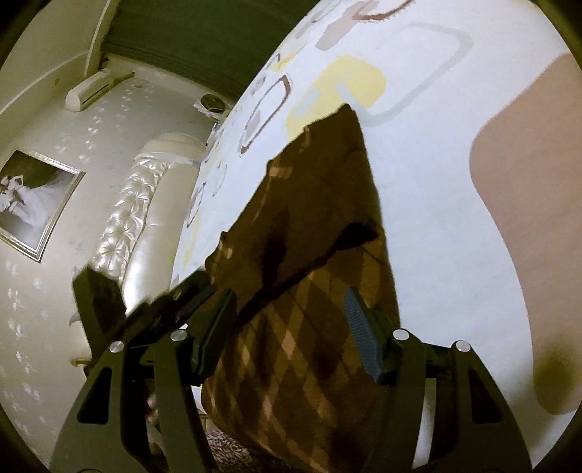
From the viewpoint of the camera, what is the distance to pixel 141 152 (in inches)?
56.67

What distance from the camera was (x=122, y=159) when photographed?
1475 mm

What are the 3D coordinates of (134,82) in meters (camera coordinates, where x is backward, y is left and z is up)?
(-1.925, 2.130, 2.079)

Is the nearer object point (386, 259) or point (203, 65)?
point (386, 259)

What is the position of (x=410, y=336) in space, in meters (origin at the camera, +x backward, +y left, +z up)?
(-0.071, -0.046, -0.039)

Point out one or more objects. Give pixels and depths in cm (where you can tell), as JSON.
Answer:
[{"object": "air conditioner", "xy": [95, 89]}, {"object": "sheet", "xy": [418, 181], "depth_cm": 13.5}, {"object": "garment", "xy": [312, 226], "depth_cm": 20.4}, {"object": "padded cream headboard", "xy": [145, 203], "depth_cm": 123.3}]

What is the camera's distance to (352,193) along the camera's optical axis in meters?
0.177

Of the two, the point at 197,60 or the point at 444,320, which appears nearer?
the point at 444,320

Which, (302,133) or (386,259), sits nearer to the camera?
(386,259)

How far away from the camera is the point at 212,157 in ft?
3.898

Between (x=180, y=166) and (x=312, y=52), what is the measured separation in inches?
54.07

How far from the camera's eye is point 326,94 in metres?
0.289

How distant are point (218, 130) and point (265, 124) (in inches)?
52.35

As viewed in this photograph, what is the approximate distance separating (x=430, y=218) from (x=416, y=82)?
140 mm

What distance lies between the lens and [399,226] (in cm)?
14.0

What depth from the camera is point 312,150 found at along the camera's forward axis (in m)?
0.248

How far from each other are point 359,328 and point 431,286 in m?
0.057

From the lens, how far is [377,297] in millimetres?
131
